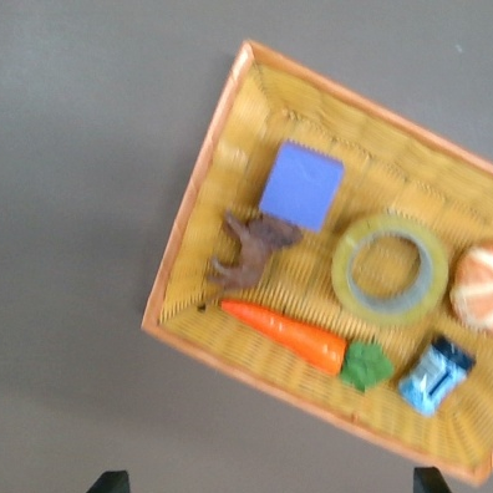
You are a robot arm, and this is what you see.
The tape at pixel column 408, row 305 is approximately 5 in in width.
The camera depth at the brown wicker basket at pixel column 406, row 171 is 19 in.
